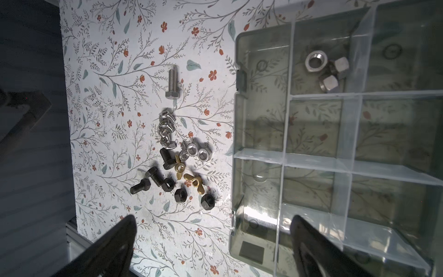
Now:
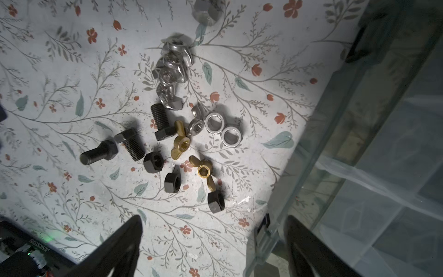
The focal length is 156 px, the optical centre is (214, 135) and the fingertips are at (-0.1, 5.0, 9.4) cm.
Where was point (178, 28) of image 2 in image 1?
[165, 105]
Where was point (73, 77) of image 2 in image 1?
[124, 147]
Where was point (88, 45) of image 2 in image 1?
[129, 128]
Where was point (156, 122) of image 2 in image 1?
[163, 159]
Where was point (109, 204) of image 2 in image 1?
[152, 223]
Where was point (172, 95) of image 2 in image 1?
[169, 140]
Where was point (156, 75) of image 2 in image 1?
[159, 132]
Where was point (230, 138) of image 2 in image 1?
[202, 156]
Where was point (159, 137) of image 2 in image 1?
[165, 167]
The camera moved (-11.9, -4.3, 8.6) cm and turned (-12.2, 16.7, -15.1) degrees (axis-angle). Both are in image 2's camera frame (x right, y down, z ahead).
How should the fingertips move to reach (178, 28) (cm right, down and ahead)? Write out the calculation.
In image 1: (165, 105)
Lens distortion: small
Corrected for the turn = (165, 105) rotated by (12.2, -16.7, 15.1) degrees = (119, 39)
Shift in x = 119 - 178 = -59 px
Pixels from centre = 119 - 214 = -95 px
Depth = (focal length × move right - pixels from centre × move ahead) / shift = (156 × (-11.9) - (-95) × 8.6) / (-59) = (-1856.4 - (-817)) / (-59) = -1039.4 / (-59) = 17.6 cm
Right of the camera ≈ -4.0 cm
Down from the camera ≈ -11.3 cm
Offset = (right, down, depth) - fingertips = (-4.0, -11.3, 17.6) - (-0.1, 5.0, 9.4) = (-3.9, -16.3, 8.2) cm
Is that point where the fingertips would close? no
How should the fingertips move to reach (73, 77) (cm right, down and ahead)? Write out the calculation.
In image 1: (124, 147)
Lens distortion: small, but non-square pixels can throw off triangulation
Depth by eye ≈ 21.5 cm
Right of the camera ≈ -19.4 cm
Down from the camera ≈ -7.4 cm
Offset = (right, down, depth) - fingertips = (-19.4, -7.4, 21.5) - (-0.1, 5.0, 9.4) = (-19.3, -12.4, 12.1) cm
Is that point where the fingertips would close? no
